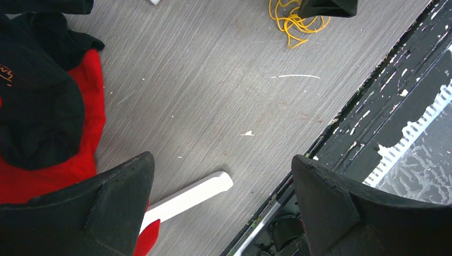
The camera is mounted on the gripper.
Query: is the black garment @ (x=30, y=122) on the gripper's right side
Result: no
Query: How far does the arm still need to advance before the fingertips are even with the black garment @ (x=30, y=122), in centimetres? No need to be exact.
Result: 14
